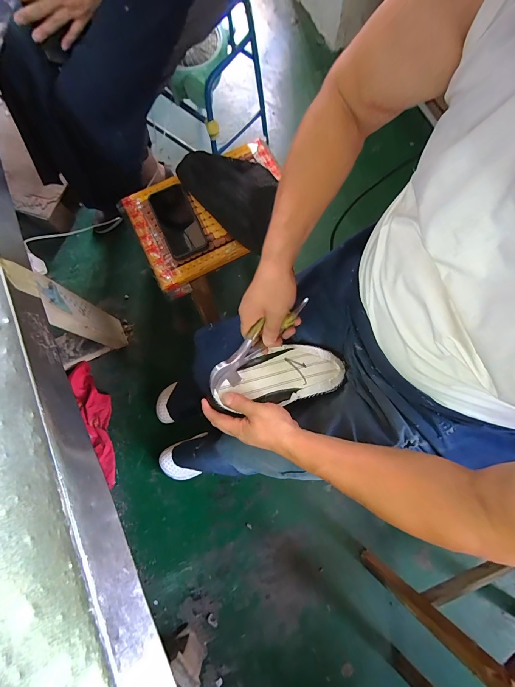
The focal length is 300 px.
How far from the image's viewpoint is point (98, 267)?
1154mm

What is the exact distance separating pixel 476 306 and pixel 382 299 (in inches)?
4.34

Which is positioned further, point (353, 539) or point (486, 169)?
point (353, 539)

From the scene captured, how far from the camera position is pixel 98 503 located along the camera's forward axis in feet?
1.09

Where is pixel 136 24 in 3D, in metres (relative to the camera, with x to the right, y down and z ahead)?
(-0.257, -0.678, 0.634)

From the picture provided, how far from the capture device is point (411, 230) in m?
0.31

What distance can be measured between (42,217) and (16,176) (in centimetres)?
18.7

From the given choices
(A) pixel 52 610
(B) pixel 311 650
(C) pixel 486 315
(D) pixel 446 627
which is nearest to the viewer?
(C) pixel 486 315

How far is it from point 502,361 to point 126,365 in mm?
1027

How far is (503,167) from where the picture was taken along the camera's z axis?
0.21 metres

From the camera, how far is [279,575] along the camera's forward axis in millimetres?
901

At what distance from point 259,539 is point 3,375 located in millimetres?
877

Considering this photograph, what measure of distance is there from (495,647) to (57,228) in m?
1.92

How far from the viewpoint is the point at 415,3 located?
9.25 inches

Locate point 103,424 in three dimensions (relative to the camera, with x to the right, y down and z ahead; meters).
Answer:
(-0.521, 0.273, 1.008)

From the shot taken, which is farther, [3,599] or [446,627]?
[446,627]

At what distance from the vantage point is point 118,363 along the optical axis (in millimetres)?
1032

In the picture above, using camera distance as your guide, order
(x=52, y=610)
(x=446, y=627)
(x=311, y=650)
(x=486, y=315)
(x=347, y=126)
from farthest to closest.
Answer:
1. (x=311, y=650)
2. (x=446, y=627)
3. (x=347, y=126)
4. (x=52, y=610)
5. (x=486, y=315)

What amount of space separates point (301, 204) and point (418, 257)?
152 millimetres

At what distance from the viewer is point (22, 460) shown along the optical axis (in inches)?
12.71

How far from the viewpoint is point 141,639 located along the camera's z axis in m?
0.30

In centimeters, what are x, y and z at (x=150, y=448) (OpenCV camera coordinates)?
(-36.1, 35.2, 100.5)

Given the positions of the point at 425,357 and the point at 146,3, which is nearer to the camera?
the point at 425,357
